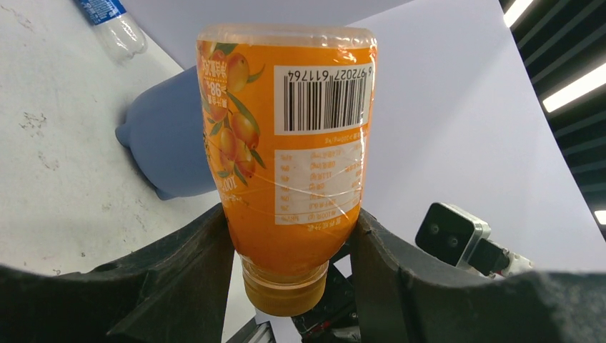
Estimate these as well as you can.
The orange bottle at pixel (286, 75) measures 5 cm across.
